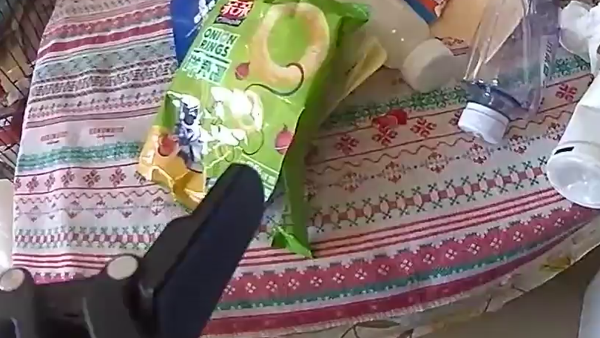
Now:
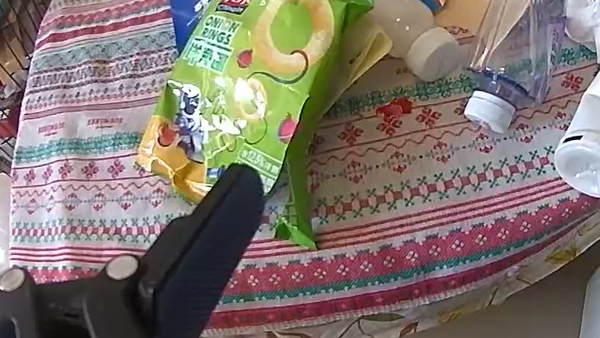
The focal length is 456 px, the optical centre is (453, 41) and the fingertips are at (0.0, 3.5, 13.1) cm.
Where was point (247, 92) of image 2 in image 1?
[244, 103]
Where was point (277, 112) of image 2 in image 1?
[274, 123]
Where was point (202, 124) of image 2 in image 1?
[201, 135]
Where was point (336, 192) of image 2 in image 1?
[332, 201]
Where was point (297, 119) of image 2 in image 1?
[293, 131]
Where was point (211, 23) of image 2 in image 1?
[210, 35]
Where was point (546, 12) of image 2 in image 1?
[539, 23]
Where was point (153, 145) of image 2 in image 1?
[153, 155]
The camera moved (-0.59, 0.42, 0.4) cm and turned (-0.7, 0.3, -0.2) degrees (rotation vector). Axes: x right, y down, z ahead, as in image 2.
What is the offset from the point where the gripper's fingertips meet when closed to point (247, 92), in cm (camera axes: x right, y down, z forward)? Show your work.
Match in image 1: (244, 103)
Lens distortion: too large to triangulate
Depth by eye ~ 27.2 cm
Right of the camera ~ -13.3 cm
Down from the camera ~ 3.3 cm
Offset = (right, down, depth) - fingertips = (-13.3, 3.3, 27.2) - (0.0, 3.5, 13.1) = (-13.3, -0.2, 14.1) cm
Between the fingers? no
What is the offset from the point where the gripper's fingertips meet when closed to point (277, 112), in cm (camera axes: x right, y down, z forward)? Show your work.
Match in image 1: (274, 123)
Lens distortion: too large to triangulate
Depth by eye ~ 26.2 cm
Right of the camera ~ -10.7 cm
Down from the camera ~ 4.3 cm
Offset = (right, down, depth) - fingertips = (-10.7, 4.3, 26.2) - (0.0, 3.5, 13.1) = (-10.7, 0.8, 13.1) cm
Between the fingers? no
